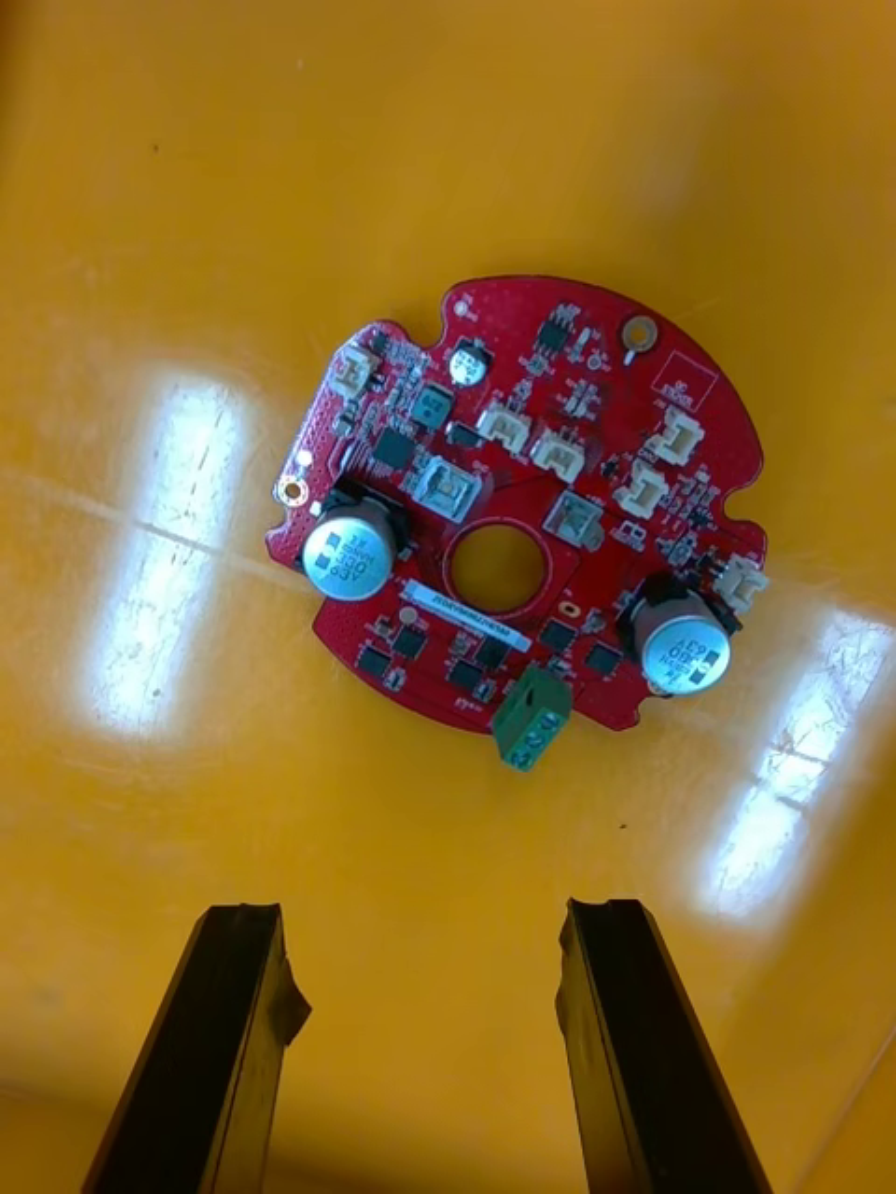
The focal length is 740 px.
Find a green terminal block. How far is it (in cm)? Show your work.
Position in the image: (536, 706)
Endpoints: (502, 757), (557, 680)
Size in the image = √((557 − 502)² + (757 − 680)²) = 95 px
Actual size ≈ 1.9 cm
Depth = focal length × actual size ÷ size in the image = 740 × 1.9 ÷ 95 = 14.8 cm
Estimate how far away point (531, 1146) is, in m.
0.19
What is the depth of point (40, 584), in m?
0.15
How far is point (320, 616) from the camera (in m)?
0.15
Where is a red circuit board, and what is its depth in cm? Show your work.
Position in the image: (611, 407)
Endpoints: (369, 682), (663, 318)
Size in the image = √((663 − 369)² + (682 − 318)²) = 468 px
Actual size ≈ 9.0 cm
Depth = focal length × actual size ÷ size in the image = 740 × 9.0 ÷ 468 = 14.2 cm
